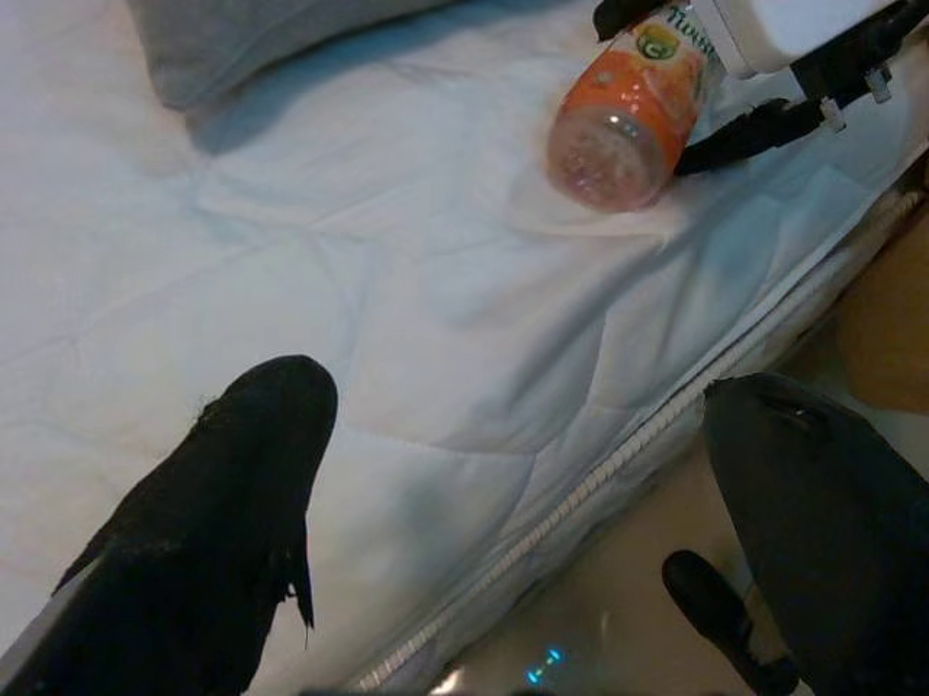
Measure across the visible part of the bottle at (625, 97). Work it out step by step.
Real size ≈ 5.1 cm
Edge pixels: (581, 75), (690, 130)
Apparent size = √((690 - 581)² + (130 - 75)²) = 122 px
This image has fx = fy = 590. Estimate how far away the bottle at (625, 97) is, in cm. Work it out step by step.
Distance = focal length × real size / apparent size = 590 × 5.1 / 122 = 24.7 cm
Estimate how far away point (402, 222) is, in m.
0.263
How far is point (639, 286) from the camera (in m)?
0.265
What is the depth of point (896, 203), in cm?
37.5
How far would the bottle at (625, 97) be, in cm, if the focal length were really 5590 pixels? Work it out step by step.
Distance = focal length × real size / apparent size = 5590 × 5.1 / 122 = 233.7 cm
